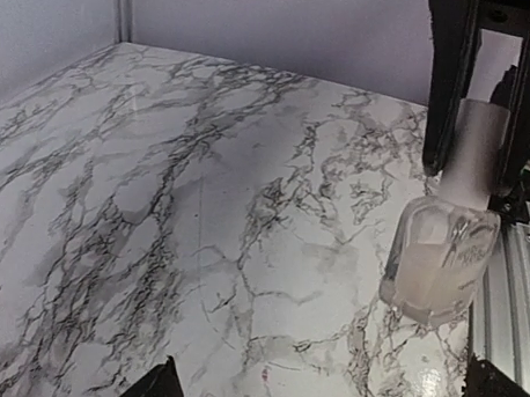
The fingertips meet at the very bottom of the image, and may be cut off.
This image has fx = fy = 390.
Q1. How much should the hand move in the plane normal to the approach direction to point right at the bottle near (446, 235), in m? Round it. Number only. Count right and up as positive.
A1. (0.03, 0.03)

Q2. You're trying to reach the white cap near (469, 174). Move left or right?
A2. right

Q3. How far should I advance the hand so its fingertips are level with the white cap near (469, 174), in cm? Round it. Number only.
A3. 3

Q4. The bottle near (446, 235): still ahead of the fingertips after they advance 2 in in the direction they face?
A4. nope

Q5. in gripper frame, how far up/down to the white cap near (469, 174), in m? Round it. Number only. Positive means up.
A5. 0.05

